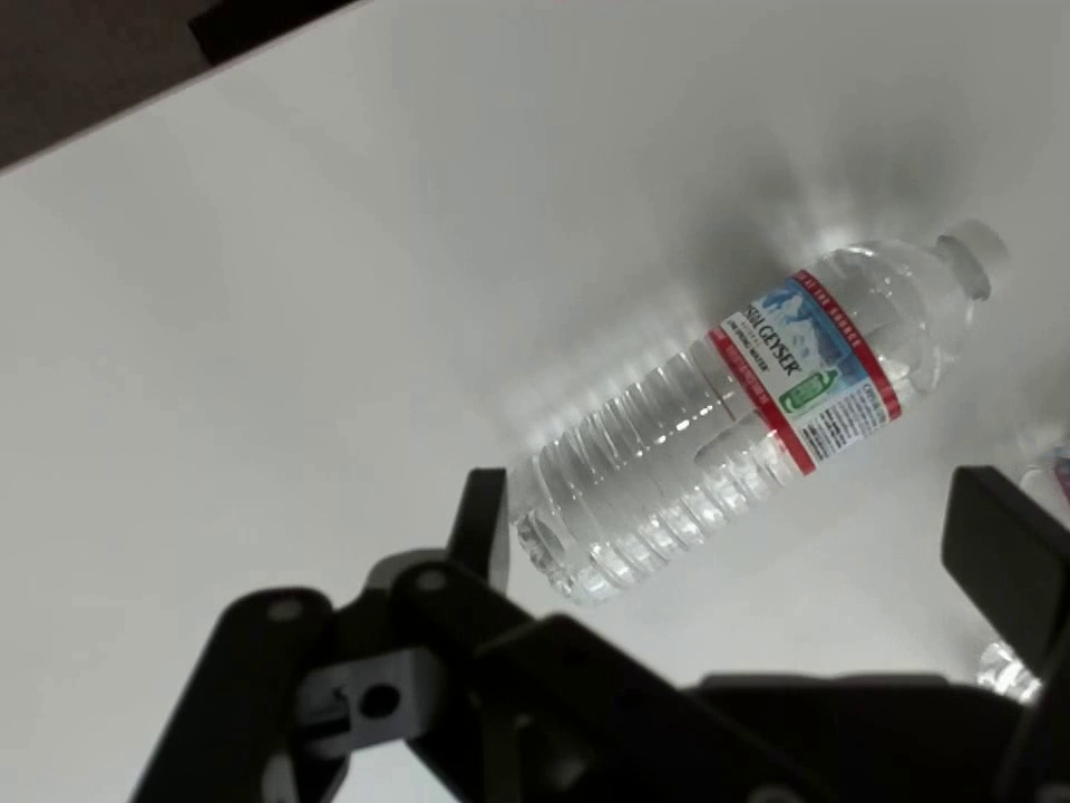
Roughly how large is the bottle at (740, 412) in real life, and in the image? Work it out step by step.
Actual span ≈ 20.7 cm
Edge pixels: (527, 548), (1002, 246)
Apparent span = √((1002 - 527)² + (548 - 246)²) = 563 px
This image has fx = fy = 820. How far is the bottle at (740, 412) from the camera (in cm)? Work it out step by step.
Distance = focal length · actual span / apparent span = 820 · 20.7 / 563 = 30.1 cm
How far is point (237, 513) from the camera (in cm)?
35.9
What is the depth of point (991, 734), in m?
0.088
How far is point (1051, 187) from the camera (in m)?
0.318
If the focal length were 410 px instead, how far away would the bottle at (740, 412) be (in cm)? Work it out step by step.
Distance = focal length · actual span / apparent span = 410 · 20.7 / 563 = 15.1 cm
